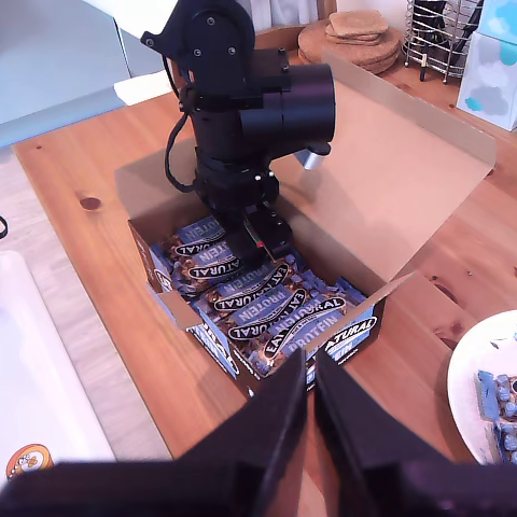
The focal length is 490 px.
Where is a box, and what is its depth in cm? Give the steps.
Pixel: (502, 70)
Opposite edges: (488, 119), (510, 43)
Size in the image = √((510 - 488)² + (119 - 43)²) = 79 px
True size ≈ 11.6 cm
Distance from the camera = focal length × true size / size in the image = 490 × 11.6 / 79 = 71.9 cm
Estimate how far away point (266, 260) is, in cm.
53.2
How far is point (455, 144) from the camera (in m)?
0.448
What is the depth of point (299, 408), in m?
0.104
